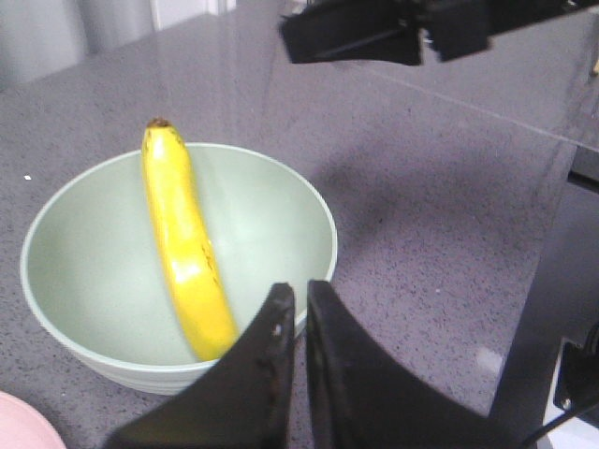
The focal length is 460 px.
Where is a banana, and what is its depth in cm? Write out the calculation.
Location: (183, 243)
Opposite edges: (157, 246), (206, 232)
Size in pixels = √((206 − 157)² + (246 − 232)²) = 51 px
True size ≈ 3.2 cm
Distance = focal length × true size ÷ size in pixels = 460 × 3.2 ÷ 51 = 28.9 cm
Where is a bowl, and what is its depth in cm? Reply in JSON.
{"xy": [94, 287], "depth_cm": 32.1}
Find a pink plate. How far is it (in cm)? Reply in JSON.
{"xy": [25, 429], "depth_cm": 26.9}
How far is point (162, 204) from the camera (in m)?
0.311
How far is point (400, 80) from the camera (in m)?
0.688
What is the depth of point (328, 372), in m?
0.073
